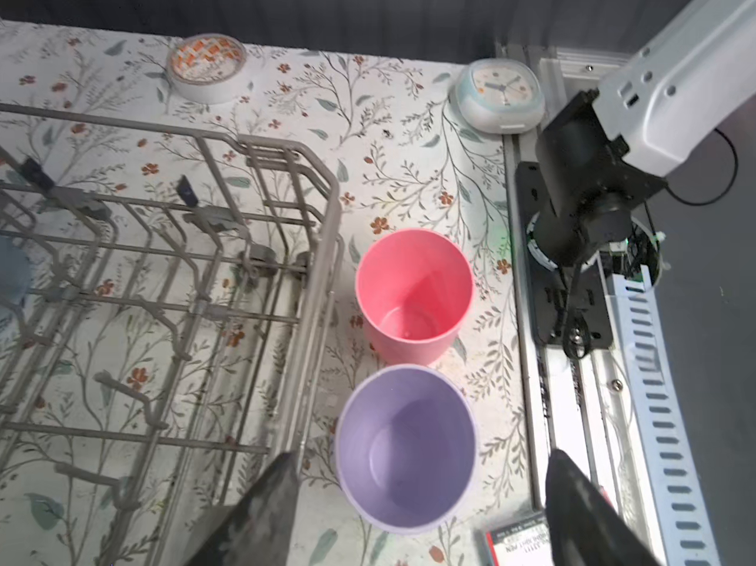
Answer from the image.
The dish rack at (135, 390) vs. the pink cup at (414, 272): which is farther from the gripper fingertips? Answer: the dish rack
is the lilac cup at (405, 424) left or right of the dish rack at (135, 390) in this picture? Answer: right
To get the pink cup at (414, 272) onto the lilac cup at (405, 424), is the required image direction down or up? Answer: down
